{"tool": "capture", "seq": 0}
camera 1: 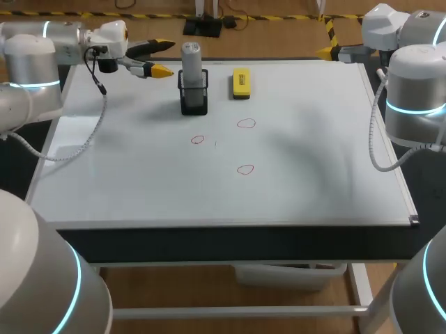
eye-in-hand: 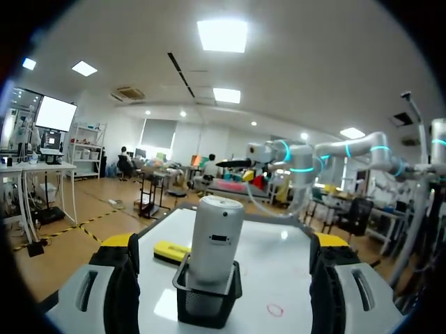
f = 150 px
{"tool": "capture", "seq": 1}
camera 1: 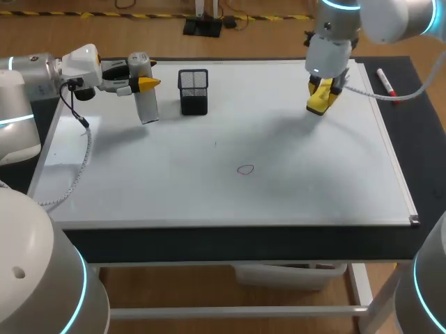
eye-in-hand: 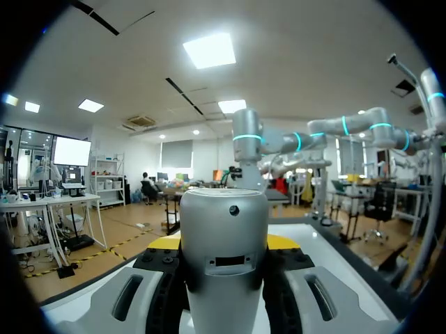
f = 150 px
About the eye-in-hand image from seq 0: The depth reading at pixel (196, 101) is 3.6 m.
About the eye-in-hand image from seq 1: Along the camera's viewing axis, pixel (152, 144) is 5.5 m out.
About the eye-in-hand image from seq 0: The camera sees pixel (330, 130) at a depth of 3.6 m.
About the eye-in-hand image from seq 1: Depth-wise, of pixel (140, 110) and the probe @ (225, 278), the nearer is the probe @ (225, 278).
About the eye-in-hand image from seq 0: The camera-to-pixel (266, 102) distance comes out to 3.1 m.
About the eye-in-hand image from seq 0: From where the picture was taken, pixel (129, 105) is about 3.8 m away.
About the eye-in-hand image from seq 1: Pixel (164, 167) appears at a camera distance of 5.2 m.
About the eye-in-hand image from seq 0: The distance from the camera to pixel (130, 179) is 4.3 m.
